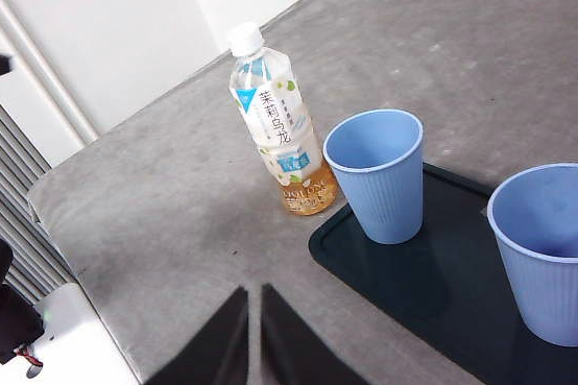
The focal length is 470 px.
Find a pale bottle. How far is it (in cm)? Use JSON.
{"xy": [275, 138], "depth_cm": 43.7}
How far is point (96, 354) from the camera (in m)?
0.479
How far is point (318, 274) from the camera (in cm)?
45.1
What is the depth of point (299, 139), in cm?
44.1
